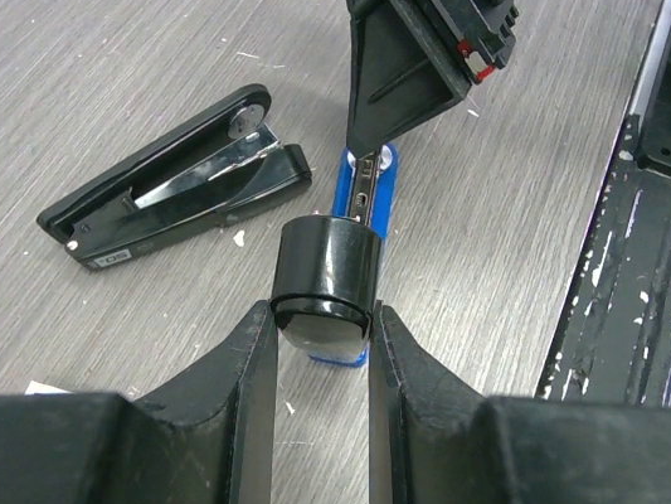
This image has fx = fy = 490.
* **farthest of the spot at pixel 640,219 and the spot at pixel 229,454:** spot at pixel 640,219
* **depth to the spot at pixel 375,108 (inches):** 10.2
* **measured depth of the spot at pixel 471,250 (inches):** 11.9
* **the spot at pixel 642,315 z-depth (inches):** 11.3
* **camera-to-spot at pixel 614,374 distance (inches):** 10.7
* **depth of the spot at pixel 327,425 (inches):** 10.2
